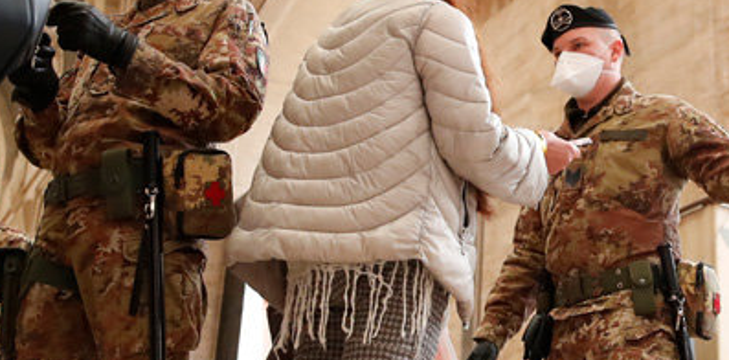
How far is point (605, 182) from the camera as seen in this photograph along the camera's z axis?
363 centimetres

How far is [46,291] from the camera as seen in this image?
2.79 meters

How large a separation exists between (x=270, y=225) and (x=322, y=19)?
11.4 m

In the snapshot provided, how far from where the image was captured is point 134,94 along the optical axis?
278 centimetres

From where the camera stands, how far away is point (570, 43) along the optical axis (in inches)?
158

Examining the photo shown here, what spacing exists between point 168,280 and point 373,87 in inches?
25.9

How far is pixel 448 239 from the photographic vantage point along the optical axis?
2.57m

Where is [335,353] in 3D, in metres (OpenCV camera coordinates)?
(-0.06, 0.39, 2.59)

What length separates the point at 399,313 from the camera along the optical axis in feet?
8.23

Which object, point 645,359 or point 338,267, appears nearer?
point 338,267

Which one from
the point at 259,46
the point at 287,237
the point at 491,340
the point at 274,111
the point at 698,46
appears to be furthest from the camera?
the point at 274,111

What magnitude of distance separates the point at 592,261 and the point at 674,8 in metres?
3.33

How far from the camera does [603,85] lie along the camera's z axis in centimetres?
395

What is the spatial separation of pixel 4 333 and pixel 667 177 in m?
2.04

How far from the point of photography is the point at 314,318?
2.59m

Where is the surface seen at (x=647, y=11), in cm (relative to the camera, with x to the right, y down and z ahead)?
(168, -100, 672)

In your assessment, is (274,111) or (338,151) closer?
(338,151)

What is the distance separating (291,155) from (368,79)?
0.83 feet

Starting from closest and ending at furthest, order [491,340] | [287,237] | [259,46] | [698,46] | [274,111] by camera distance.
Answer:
[287,237], [259,46], [491,340], [698,46], [274,111]

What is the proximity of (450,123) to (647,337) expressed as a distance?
1.12 meters

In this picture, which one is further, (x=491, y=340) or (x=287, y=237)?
(x=491, y=340)

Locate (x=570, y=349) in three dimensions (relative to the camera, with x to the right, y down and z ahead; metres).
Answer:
(0.63, 0.52, 3.48)

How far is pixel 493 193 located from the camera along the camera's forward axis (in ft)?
8.90
